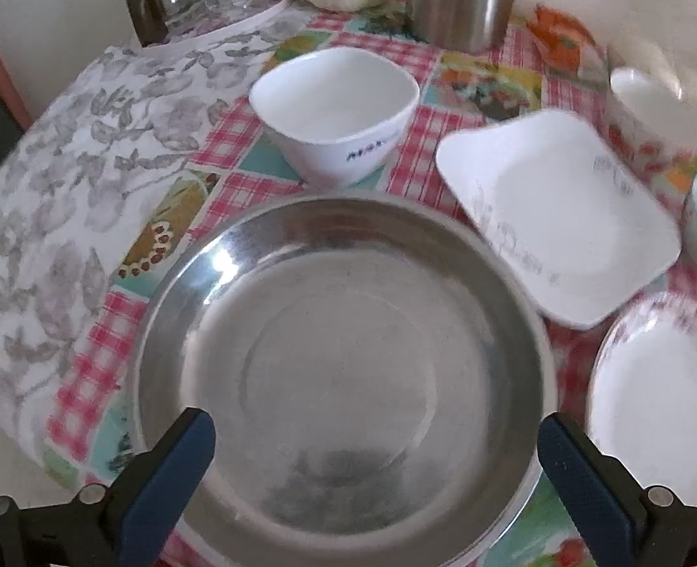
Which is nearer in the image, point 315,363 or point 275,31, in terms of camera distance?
point 315,363

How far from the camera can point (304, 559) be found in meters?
0.17

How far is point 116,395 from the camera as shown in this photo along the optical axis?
218mm

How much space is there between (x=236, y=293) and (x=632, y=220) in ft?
1.00

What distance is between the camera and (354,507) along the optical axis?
186mm

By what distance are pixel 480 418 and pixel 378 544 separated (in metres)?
0.09

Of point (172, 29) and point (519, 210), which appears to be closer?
point (519, 210)

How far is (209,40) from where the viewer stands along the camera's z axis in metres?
0.40

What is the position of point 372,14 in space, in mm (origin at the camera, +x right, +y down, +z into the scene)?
(25, -353, 421)

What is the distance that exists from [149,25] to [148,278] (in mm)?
370

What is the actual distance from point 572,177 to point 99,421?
402 millimetres

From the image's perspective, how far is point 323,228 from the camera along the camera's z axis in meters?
0.25

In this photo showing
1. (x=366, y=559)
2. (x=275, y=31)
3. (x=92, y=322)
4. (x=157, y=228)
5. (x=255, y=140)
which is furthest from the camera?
(x=275, y=31)

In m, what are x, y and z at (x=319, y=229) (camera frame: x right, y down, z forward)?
(-0.019, -0.035, 0.252)

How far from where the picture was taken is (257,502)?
188mm

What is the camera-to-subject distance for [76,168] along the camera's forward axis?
1.053 ft

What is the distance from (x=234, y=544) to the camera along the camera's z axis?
0.537ft

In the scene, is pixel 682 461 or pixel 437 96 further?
pixel 437 96

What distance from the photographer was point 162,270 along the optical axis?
0.850 feet

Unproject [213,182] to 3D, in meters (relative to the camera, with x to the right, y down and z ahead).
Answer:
(-0.110, -0.081, 0.294)

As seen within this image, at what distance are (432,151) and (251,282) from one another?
17.7cm

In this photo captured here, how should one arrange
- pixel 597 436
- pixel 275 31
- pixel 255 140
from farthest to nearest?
pixel 275 31, pixel 255 140, pixel 597 436

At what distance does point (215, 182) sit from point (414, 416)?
22.9 centimetres
